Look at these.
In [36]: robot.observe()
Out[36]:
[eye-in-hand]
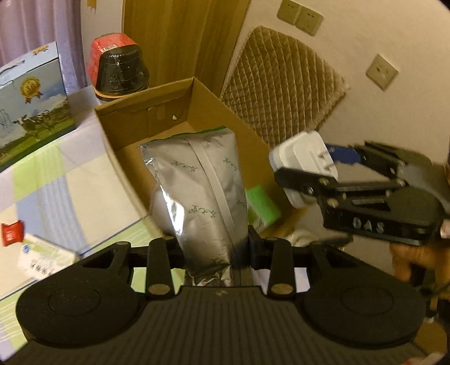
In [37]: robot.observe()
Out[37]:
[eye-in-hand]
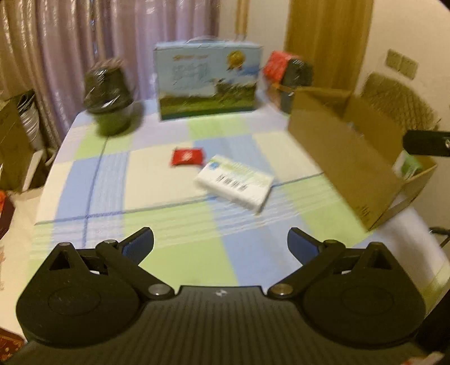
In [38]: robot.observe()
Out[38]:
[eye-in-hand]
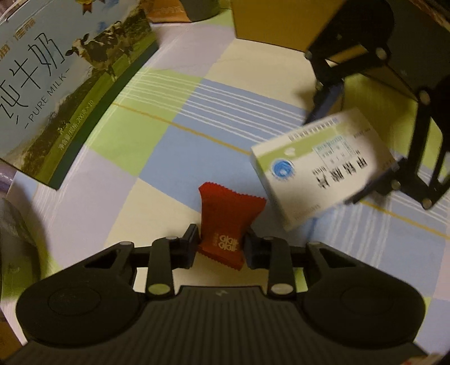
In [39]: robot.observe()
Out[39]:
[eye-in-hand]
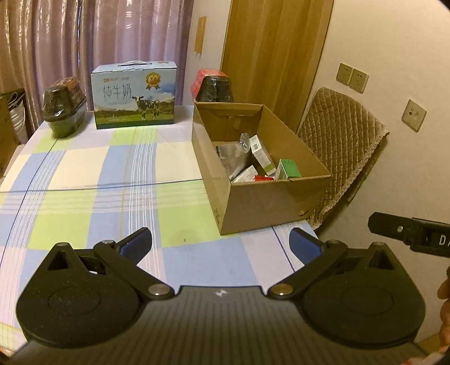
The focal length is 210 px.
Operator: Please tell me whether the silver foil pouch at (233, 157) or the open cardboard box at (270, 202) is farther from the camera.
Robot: The silver foil pouch.
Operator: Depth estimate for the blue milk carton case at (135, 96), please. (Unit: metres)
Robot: Around 0.59 meters.
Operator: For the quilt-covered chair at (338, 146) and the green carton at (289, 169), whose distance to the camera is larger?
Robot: The quilt-covered chair.
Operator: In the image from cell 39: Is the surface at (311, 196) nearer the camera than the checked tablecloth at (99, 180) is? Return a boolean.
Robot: True
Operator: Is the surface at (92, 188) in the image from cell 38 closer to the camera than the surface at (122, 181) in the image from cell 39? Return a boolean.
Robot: True
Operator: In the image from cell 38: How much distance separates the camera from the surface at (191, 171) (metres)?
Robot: Around 0.20 meters.
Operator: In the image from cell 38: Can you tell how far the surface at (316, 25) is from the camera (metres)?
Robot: Around 0.19 meters.
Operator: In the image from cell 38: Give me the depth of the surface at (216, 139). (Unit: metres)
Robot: Around 0.21 meters.
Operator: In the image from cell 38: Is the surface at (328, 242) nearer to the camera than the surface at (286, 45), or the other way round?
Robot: The surface at (328, 242).
